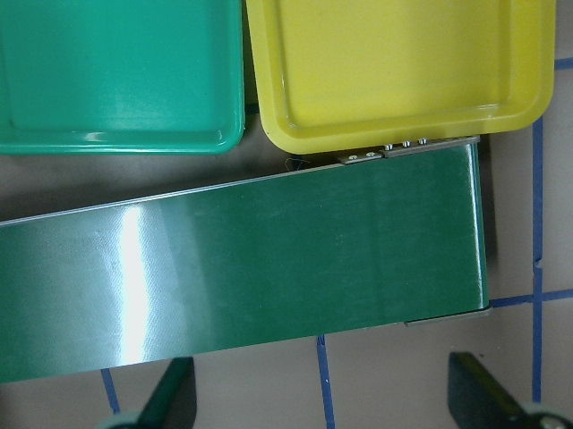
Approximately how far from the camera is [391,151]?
347 millimetres

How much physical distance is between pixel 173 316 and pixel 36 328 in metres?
0.126

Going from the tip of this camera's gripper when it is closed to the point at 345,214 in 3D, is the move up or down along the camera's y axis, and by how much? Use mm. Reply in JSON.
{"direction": "up", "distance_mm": 58}

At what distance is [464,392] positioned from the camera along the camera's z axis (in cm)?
13.2

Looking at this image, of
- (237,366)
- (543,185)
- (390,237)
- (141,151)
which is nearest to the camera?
(390,237)

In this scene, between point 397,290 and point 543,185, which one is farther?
point 543,185

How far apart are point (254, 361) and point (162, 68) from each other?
322mm

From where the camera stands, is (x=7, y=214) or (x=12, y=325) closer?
(x=12, y=325)

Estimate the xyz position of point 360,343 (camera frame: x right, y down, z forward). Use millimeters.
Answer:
(79, 143, 460)

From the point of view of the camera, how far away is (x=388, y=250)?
0.365 meters

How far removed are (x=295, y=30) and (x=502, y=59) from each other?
19.7 cm

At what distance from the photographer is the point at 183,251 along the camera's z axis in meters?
0.365

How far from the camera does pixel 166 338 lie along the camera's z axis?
1.248 ft

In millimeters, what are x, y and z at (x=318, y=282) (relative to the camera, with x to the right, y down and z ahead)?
(27, 61, 371)

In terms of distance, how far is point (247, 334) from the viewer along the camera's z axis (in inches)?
14.96

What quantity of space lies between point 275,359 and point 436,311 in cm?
18.8

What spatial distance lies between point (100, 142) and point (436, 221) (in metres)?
0.316

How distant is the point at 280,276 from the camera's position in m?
0.370

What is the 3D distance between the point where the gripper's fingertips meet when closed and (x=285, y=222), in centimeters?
20.7

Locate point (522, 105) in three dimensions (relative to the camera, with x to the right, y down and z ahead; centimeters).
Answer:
(21.5, -10.0, 38.1)

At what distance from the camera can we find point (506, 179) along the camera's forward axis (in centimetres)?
42.1

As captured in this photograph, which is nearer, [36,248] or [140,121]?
[36,248]

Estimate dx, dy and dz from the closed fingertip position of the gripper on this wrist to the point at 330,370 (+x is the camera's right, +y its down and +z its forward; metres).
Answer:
(0.036, 0.117, 0.307)

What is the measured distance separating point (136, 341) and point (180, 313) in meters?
0.050

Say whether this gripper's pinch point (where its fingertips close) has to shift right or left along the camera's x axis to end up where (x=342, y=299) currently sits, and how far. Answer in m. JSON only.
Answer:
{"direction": "right", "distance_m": 0.037}

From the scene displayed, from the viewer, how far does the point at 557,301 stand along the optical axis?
0.450 meters

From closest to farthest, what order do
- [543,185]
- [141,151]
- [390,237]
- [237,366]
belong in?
[390,237] < [141,151] < [543,185] < [237,366]
